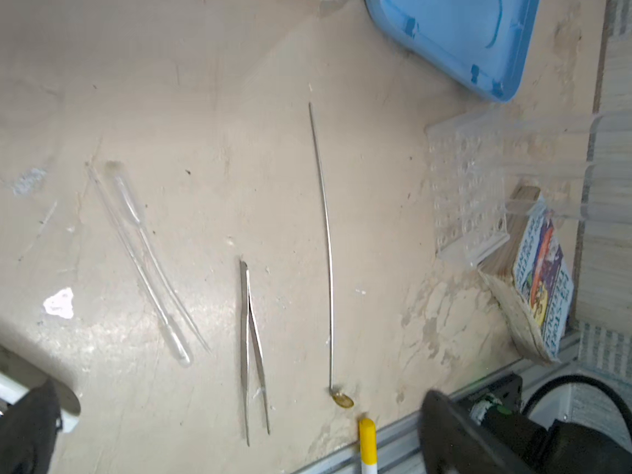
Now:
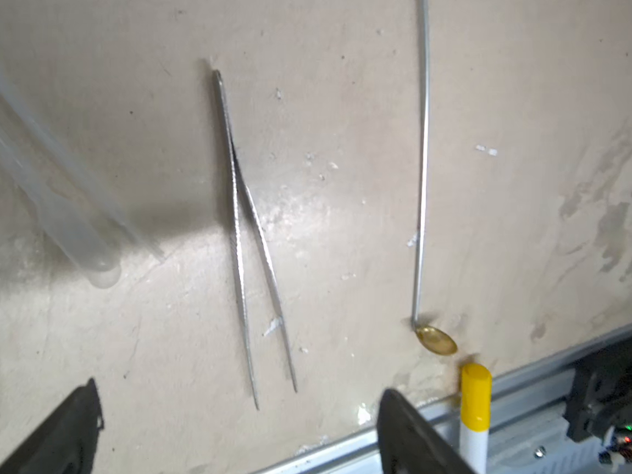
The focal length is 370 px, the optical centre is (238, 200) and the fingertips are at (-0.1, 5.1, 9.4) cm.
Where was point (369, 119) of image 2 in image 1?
[305, 278]
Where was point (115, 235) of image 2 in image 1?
[192, 339]
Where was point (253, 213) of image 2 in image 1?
[254, 328]
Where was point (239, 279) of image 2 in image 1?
[245, 363]
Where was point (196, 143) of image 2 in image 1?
[230, 292]
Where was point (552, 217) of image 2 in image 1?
[397, 326]
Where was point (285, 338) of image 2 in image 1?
[265, 399]
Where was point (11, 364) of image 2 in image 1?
[128, 414]
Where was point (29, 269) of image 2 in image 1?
[148, 358]
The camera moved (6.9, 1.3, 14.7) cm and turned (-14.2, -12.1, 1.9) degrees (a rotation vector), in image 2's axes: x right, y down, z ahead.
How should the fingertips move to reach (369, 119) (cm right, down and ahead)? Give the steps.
In image 1: (305, 278)
Lens distortion: small, but non-square pixels can throw off triangulation
Depth by eye ≈ 15.0 cm
Right of the camera ≈ 5.3 cm
Down from the camera ≈ -3.1 cm
Offset = (right, down, depth) − fingertips = (5.3, -3.1, 15.0) − (-0.1, 5.1, 9.4) = (5.4, -8.2, 5.6) cm
Would closing now pinch that exact spot? no
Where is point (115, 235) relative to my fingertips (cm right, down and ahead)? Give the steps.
In image 1: (192, 339)
Lens distortion: small
With the camera's turn undone = (192, 339) rotated by (14.2, 12.1, -1.9) degrees = (274, 241)
Shift in x = 274 − 115 = 159 px
Pixels from centre = 274 − 238 = 36 px
Depth = (focal length × move right − pixels from centre × move ahead) / shift = (370 × 6.9 − 36 × 14.7) / 159 = (2553 − 529.2) / 159 = 2023.8 / 159 = 12.7 cm
Right of the camera = (x − centre x) × depth / focal length = (115 − 238) × 12.7 / 370 = -4.2 cm
Down from the camera = (y − centre y) × depth / focal length = (235 − 200) × 12.7 / 370 = 1.2 cm
Offset = (right, down, depth) − fingertips = (-4.2, 1.2, 12.7) − (-0.1, 5.1, 9.4) = (-4.1, -3.9, 3.3) cm
Would closing now pinch that exact spot? no
